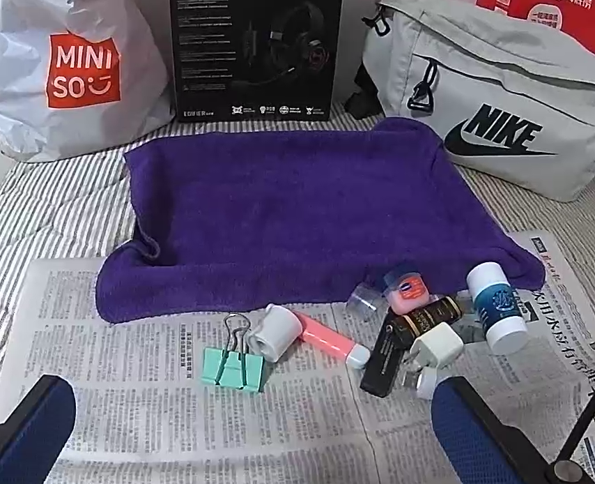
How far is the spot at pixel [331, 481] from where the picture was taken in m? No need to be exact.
It's roughly 0.24m from the lens.
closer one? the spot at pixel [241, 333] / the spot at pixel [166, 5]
The nearer one is the spot at pixel [241, 333].
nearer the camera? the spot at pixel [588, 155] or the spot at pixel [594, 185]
Going with the spot at pixel [588, 155].
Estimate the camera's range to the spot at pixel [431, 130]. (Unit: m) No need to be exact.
It's roughly 0.49m from the lens.
